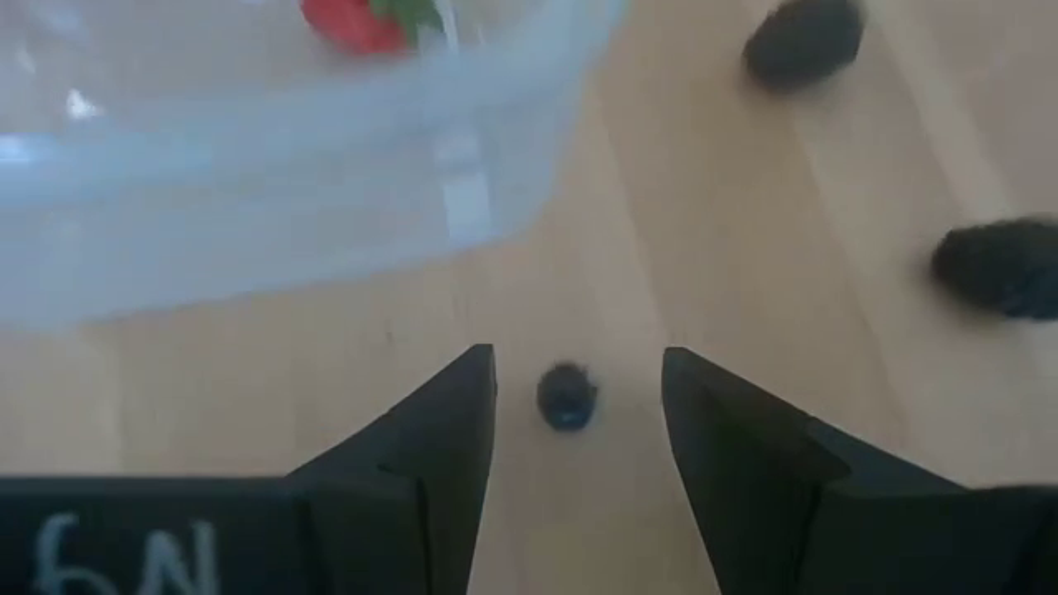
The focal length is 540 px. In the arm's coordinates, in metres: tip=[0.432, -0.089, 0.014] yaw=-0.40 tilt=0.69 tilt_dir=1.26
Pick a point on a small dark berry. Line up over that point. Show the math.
Small dark berry: pixel (564, 397)
Going straight down, the gripper lands at: (580, 398)
Gap right in the picture ≈ -0.004 m
Gap up in the picture ≈ 0.001 m
Picture right, in the arm's axes = (cos(yaw), sin(yaw)) = (cos(-0.40), sin(-0.40)) = (0.921, -0.389)
Picture up, in the arm's axes = (-sin(yaw), cos(yaw)) = (0.389, 0.921)
Move = gap right × picture right + gap up × picture up = -0.004 × (0.921, -0.389) + 0.001 × (0.389, 0.921) = (-0.003, 0.002) m
New position = tip + move = (0.432, -0.089) + (-0.003, 0.002) = (0.429, -0.087) m
Distance to move = √((-0.003)² + 0.002²) = 0.004 m
Lined up before moving (within 0.02 m)? 0.004 < 0.02, so yes
